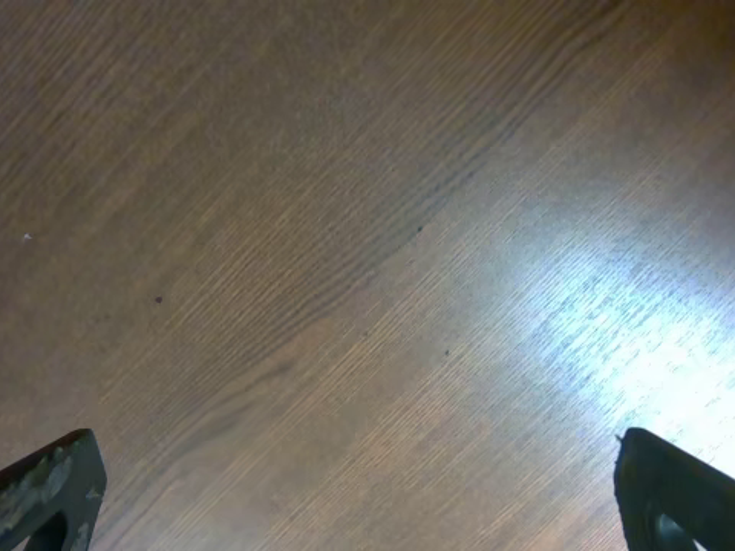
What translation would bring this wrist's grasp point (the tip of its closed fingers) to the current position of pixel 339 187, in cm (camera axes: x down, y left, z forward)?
(-8.5, 1.5, 18.9)

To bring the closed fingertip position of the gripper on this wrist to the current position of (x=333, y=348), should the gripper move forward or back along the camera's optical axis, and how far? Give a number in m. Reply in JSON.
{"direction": "forward", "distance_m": 0.208}

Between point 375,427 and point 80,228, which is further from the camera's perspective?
point 375,427

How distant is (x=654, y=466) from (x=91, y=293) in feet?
0.93

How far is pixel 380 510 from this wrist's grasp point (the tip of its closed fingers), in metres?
0.26

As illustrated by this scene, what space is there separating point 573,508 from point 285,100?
0.33 meters

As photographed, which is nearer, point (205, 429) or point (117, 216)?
point (117, 216)

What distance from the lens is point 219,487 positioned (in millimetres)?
312

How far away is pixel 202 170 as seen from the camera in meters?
0.27

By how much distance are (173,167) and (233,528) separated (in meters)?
0.23

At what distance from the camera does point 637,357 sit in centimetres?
32.9

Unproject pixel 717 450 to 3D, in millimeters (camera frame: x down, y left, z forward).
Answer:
(124, -248, 352)

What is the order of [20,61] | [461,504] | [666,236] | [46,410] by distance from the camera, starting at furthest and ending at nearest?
[461,504]
[666,236]
[46,410]
[20,61]

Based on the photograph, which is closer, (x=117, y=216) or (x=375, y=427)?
(x=117, y=216)

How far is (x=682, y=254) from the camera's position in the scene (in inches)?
12.52

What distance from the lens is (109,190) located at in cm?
27.0

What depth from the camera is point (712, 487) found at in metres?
0.07

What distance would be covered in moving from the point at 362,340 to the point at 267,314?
2.33 inches

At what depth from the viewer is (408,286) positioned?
0.987ft

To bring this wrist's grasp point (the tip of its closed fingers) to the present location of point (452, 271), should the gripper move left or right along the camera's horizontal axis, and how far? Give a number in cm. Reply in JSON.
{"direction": "right", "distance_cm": 5.2}

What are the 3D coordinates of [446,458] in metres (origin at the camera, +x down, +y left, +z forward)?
(0.120, -0.052, 0.327)

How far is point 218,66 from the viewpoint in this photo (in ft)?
0.87

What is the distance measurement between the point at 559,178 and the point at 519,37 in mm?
84

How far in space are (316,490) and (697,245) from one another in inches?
11.48

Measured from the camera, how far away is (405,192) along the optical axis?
28.9 cm

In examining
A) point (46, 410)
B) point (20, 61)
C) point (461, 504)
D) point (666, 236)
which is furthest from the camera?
point (461, 504)

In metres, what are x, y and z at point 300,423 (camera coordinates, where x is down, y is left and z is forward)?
(0.092, 0.042, 0.310)
